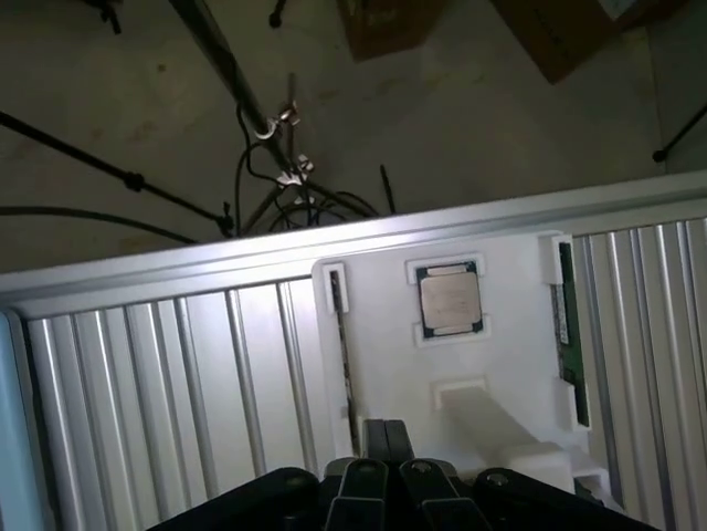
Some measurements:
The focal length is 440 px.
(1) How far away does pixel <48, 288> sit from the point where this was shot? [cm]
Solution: ~32.9 cm
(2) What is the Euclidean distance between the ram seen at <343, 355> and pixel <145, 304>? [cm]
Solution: ~15.8 cm
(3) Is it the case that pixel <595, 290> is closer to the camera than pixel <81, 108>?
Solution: yes
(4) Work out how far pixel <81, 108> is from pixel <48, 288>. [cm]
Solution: ~107.5 cm
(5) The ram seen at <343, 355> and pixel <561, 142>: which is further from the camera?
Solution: pixel <561, 142>
